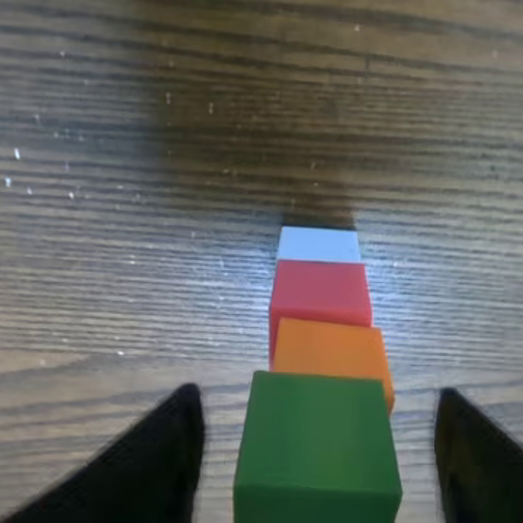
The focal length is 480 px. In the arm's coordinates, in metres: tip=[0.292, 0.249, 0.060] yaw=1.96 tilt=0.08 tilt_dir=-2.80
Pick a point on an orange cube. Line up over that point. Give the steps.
Orange cube: at (326, 349)
Spot straight below the gripper: (319, 266)
Error right in the image ~ 0.002 m
Error up in the image ~ 0.009 m (measured parallel to the ground, though from here the point appears below the landing spot)
Image right, in the arm's axes = (cos(yaw), sin(yaw)) = (cos(1.96), sin(1.96)) = (-0.379, 0.925)
Image up, in the arm's axes = (-sin(yaw), cos(yaw)) = (-0.925, -0.379)
Move = error right * image right + error up * image up = 0.002 * (-0.379, 0.925) + 0.009 * (-0.925, -0.379) = (-0.009, -0.002) m
Goal = tip + move = (0.292, 0.249) + (-0.009, -0.002) = (0.283, 0.247) m
Distance to move = sqrt((-0.009)**2 + (-0.002)**2) = 0.009 m
Lined up before moving (within 0.02 m)? 0.009 < 0.02, so yes
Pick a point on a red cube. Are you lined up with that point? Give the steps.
Red cube: at (320, 289)
Spot straight below the gripper: (319, 266)
Error right in the image ~ 0.000 m
Error up in the image ~ 0.012 m (measured parallel to the ground, though from here the point appears below the landing spot)
Image right, in the arm's axes = (cos(yaw), sin(yaw)) = (cos(1.96), sin(1.96)) = (-0.379, 0.925)
Image up, in the arm's axes = (-sin(yaw), cos(yaw)) = (-0.925, -0.379)
Move = error right * image right + error up * image up = 0.000 * (-0.379, 0.925) + 0.012 * (-0.925, -0.379) = (-0.011, -0.005) m
Goal = tip + move = (0.292, 0.249) + (-0.011, -0.005) = (0.281, 0.244) m
Distance to move = sqrt((-0.011)**2 + (-0.005)**2) = 0.012 m
Lined up (within 0.02 m)? 0.012 < 0.02, so yes
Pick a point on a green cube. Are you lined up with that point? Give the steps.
Green cube: at (315, 477)
Spot straight below the gripper: (319, 266)
Error right in the image ~ 0.000 m
Error up in the image ~ 0.009 m (measured parallel to the ground, though from here the point appears below the landing spot)
Image right, in the arm's axes = (cos(yaw), sin(yaw)) = (cos(1.96), sin(1.96)) = (-0.379, 0.925)
Image up, in the arm's axes = (-sin(yaw), cos(yaw)) = (-0.925, -0.379)
Move = error right * image right + error up * image up = 0.000 * (-0.379, 0.925) + 0.009 * (-0.925, -0.379) = (-0.008, -0.003) m
Goal = tip + move = (0.292, 0.249) + (-0.008, -0.003) = (0.284, 0.246) m
Distance to move = sqrt((-0.008)**2 + (-0.003)**2) = 0.009 m
Lined up (within 0.02 m)? 0.009 < 0.02, so yes
